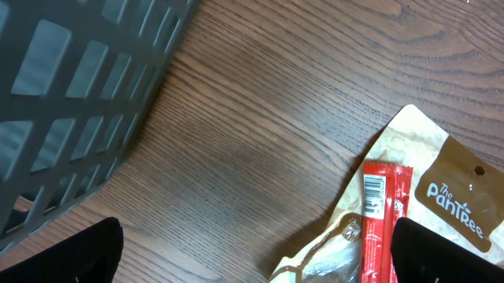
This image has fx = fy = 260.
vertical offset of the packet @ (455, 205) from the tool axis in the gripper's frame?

Down by 5.8 cm.

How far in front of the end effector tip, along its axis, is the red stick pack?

9.1 cm.

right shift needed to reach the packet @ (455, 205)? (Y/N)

Y.

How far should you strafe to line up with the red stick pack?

Right by 10.3 cm.

